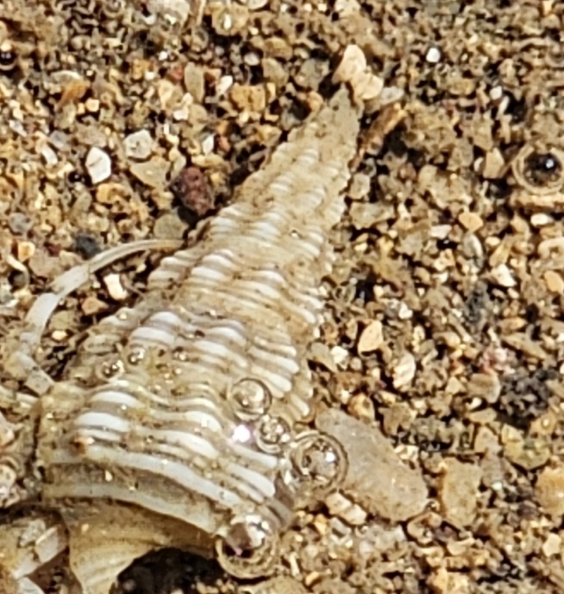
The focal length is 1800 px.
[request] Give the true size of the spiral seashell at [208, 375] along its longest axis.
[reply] 2.5 cm
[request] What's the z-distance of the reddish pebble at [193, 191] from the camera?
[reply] 9.2 cm
